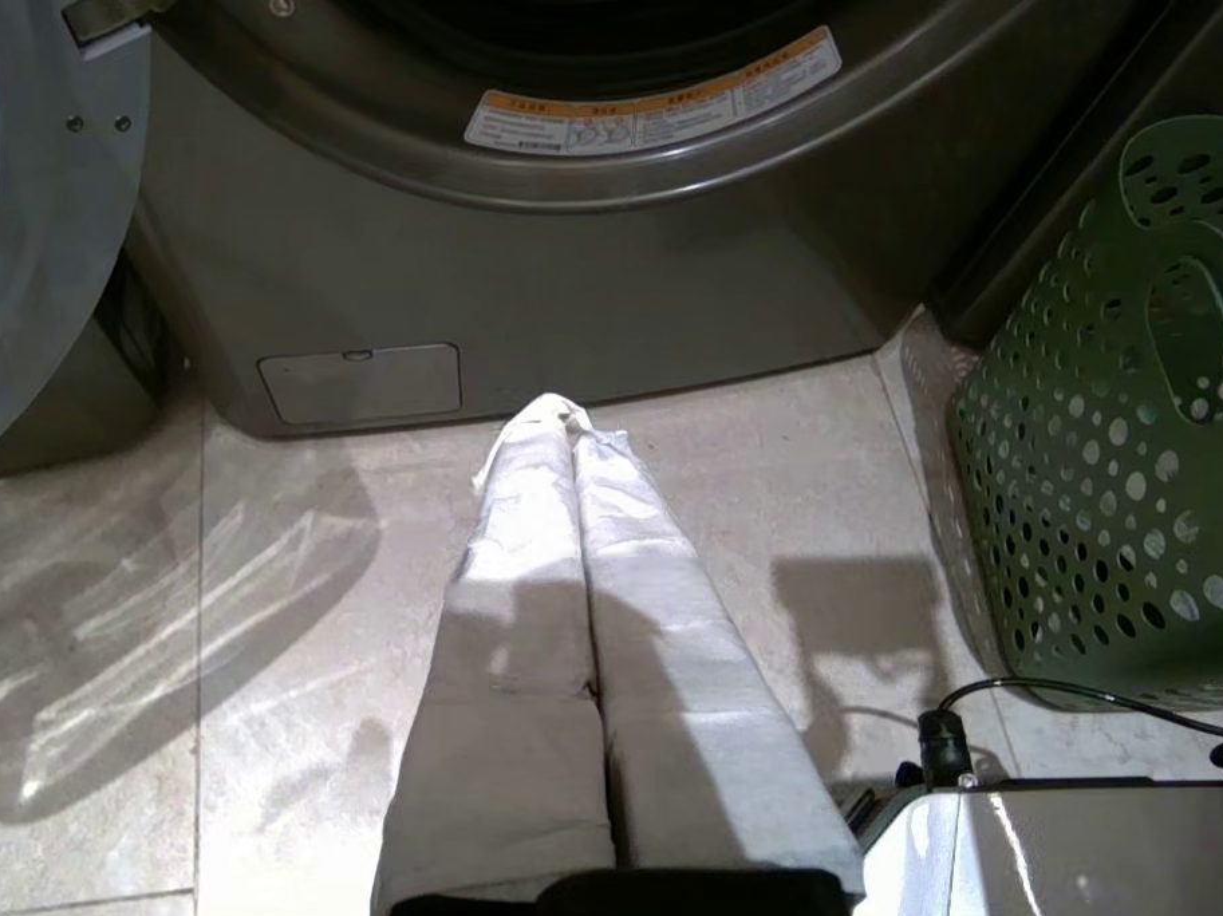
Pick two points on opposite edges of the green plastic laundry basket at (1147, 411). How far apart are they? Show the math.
True size ≈ 39.3 cm
Opposite edges: (1147, 129), (1147, 699)
Size in pixels = 699 - 129 = 570 px
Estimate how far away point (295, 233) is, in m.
0.560
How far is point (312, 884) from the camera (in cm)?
65.9
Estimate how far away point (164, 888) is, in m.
0.657
